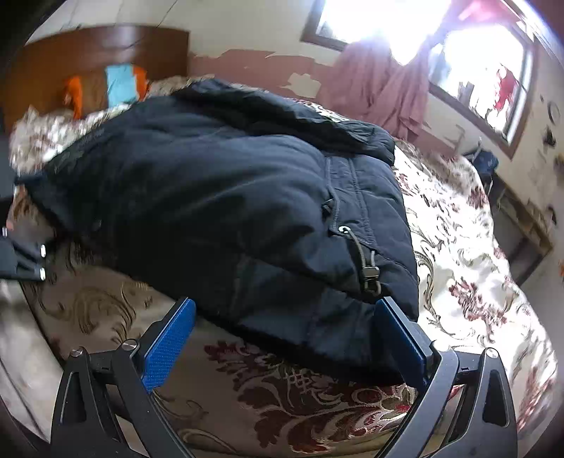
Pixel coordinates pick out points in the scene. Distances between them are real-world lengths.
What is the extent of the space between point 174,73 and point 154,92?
15.79 inches

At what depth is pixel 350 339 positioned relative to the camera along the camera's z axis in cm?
9.5

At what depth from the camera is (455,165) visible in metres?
0.895

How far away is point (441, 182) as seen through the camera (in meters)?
0.883

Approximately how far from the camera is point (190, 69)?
1225 mm

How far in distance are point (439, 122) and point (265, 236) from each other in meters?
1.550

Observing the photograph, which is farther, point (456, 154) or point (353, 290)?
point (456, 154)

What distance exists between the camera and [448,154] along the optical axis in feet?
3.520

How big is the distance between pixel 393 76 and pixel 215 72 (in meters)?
1.259

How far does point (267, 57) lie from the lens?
1.099 metres

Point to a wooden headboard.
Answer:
[106,42]

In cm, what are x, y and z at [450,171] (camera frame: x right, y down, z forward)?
(93.4, -36.8, 89.5)

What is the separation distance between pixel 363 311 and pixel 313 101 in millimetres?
1457

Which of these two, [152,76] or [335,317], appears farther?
[152,76]

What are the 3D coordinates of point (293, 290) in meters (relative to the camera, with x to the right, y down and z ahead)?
(0.005, 0.026, 0.104)

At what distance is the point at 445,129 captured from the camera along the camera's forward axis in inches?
39.09

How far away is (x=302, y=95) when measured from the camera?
3.975 ft
